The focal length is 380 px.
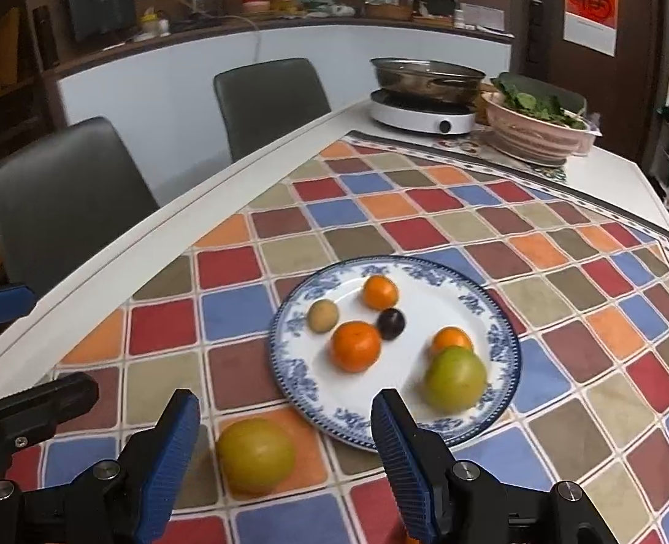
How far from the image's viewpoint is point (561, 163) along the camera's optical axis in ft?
2.214

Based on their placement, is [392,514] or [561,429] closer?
[392,514]

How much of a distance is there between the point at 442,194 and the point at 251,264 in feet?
1.028

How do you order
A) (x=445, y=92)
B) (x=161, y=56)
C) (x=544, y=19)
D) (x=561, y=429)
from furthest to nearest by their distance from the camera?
(x=544, y=19) > (x=161, y=56) > (x=445, y=92) > (x=561, y=429)

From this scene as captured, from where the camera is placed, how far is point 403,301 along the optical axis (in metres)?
0.362

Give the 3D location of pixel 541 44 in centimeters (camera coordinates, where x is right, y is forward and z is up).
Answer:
(125.1, 167.8, 132.8)

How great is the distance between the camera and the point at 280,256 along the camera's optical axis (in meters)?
0.424

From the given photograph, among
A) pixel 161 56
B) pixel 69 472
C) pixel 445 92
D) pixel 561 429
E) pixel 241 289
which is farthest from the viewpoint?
pixel 161 56

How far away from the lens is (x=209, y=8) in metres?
1.296

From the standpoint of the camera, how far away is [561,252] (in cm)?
44.7

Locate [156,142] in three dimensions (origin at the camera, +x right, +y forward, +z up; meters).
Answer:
(-0.523, 1.000, 0.400)

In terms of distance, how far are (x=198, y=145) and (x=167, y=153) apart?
13.6 cm

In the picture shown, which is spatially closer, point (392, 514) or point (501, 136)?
point (392, 514)

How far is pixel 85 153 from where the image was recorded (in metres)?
0.687

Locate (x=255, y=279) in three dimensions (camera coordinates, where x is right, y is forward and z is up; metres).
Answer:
(-0.083, 0.391, -0.008)

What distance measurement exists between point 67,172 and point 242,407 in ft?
2.363

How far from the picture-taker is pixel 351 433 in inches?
9.59

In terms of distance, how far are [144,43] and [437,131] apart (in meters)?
0.835

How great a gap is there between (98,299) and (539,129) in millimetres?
763

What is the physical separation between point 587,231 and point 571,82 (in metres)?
1.915

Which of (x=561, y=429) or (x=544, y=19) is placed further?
(x=544, y=19)

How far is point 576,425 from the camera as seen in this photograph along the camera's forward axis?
0.254 m

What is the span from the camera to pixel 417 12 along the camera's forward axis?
1660 millimetres
